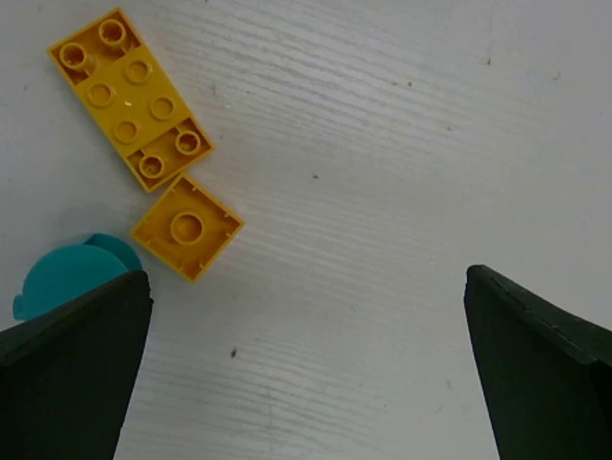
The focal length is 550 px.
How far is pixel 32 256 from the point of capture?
0.223 m

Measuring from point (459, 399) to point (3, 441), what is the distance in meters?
0.227

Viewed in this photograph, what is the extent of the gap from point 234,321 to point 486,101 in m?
0.154

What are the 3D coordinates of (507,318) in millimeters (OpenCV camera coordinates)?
(42, 18, 113)

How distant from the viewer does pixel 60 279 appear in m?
0.196

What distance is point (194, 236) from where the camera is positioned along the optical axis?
21.4 cm

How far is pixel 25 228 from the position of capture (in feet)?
0.724

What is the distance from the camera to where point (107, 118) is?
0.668 feet

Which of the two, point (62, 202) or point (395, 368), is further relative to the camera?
point (395, 368)

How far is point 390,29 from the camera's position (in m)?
0.238

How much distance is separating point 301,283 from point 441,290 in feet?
0.223

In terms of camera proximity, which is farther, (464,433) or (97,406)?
(464,433)

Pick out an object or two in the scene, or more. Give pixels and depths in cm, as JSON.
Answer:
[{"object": "yellow square", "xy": [187, 228], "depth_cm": 21.4}, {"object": "yellow plate", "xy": [133, 116], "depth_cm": 20.5}]

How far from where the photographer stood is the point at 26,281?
7.65 inches

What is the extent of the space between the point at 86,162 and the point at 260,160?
0.070 m

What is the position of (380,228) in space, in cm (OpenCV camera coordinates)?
(3.4, -0.1, 24.9)

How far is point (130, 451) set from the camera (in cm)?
24.1

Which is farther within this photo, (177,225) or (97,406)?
(177,225)
